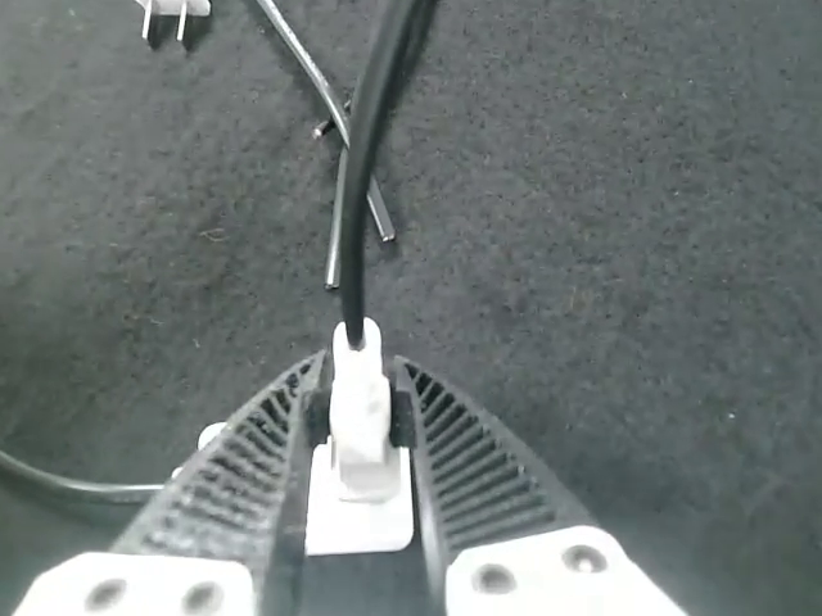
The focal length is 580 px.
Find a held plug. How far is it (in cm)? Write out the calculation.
Location: (356, 416)
Endpoints: (330, 413), (391, 408)
Apparent size = √((391 - 330)² + (413 - 408)²) = 61 px
True size ≈ 1.3 cm
Distance = focal length · true size / apparent size = 580 · 1.3 / 61 = 12.4 cm
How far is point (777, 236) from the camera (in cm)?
16.2
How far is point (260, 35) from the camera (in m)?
0.20
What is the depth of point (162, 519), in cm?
8.5
